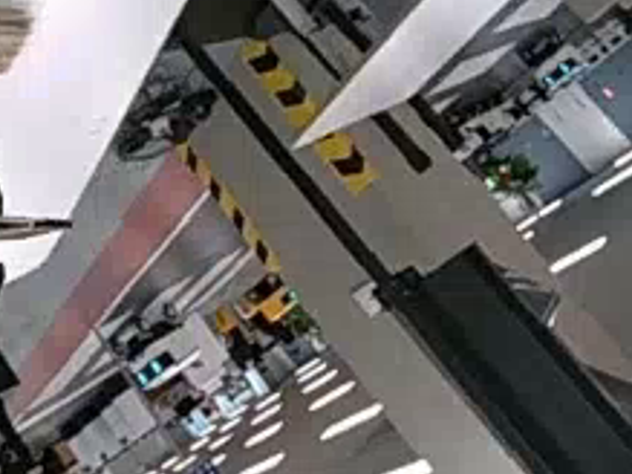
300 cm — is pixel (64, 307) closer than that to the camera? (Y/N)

N

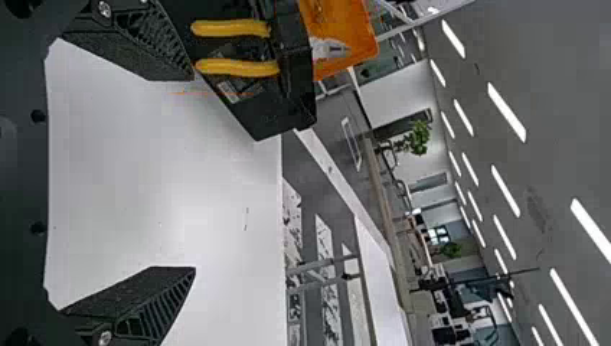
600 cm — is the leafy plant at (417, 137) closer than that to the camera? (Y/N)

N

